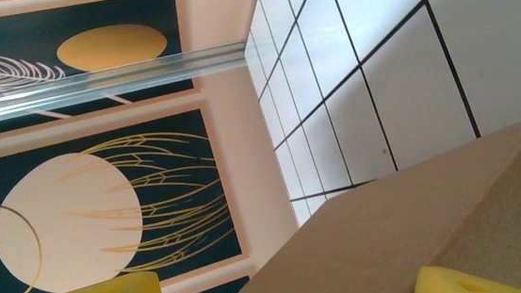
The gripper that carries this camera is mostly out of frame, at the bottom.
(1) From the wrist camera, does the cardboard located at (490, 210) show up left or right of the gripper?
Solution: right
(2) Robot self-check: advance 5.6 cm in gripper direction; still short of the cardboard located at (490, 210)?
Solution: No.
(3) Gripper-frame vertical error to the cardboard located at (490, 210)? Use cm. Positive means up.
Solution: 0.1
